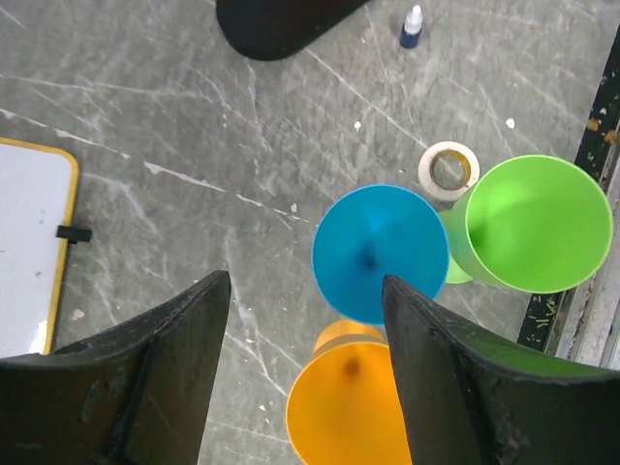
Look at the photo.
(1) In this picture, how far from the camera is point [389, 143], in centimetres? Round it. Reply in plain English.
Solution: The estimated depth of point [389, 143] from the camera is 40 cm.
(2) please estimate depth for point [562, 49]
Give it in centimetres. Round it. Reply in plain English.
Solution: The distance between the lens and point [562, 49] is 40 cm.
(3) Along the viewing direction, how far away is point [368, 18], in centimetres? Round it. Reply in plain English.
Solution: From where the picture was taken, point [368, 18] is about 42 cm away.
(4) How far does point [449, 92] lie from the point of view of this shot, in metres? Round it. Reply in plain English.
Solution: The camera is separated from point [449, 92] by 0.40 m.
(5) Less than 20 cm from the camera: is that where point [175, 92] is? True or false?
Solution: False
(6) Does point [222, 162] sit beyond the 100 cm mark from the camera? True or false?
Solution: False
